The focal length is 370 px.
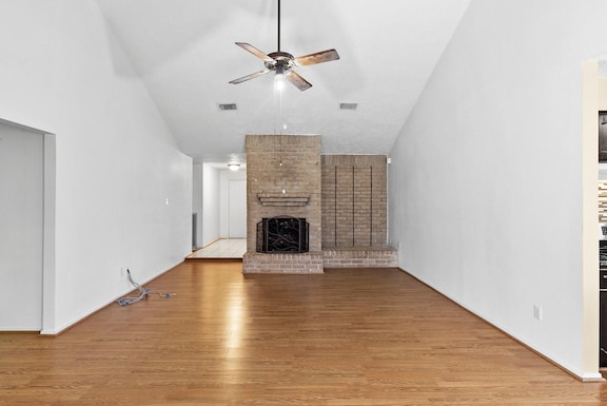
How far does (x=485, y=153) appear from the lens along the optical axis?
12.6 ft

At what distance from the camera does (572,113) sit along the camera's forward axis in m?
2.66

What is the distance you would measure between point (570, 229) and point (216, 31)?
4290 mm

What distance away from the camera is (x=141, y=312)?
4136 mm

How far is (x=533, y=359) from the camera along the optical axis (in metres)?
2.94

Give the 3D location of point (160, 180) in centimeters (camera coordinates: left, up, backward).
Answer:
(241, 37, -626)

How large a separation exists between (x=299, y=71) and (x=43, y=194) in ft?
11.4

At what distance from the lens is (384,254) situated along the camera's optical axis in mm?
7113

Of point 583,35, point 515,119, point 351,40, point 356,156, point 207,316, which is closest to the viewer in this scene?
point 583,35

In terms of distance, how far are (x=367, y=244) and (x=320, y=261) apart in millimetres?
1639

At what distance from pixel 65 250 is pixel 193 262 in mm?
4089

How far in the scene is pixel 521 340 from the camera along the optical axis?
324 centimetres

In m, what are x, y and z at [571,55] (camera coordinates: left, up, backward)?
(-1.88, 1.03, -2.67)

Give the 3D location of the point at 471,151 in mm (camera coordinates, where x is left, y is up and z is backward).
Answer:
(-1823, 560, -4112)

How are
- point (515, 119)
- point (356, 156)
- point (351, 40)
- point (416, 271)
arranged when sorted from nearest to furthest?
point (515, 119), point (351, 40), point (416, 271), point (356, 156)

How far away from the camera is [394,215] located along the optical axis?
24.0 feet

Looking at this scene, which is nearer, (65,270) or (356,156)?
(65,270)

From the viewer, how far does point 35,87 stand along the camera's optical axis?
3.19 meters

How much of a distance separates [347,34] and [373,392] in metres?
4.16

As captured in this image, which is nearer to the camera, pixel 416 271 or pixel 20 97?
pixel 20 97

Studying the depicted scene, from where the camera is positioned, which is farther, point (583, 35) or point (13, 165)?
point (13, 165)

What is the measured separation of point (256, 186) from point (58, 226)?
12.5ft

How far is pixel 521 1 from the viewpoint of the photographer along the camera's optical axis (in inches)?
127
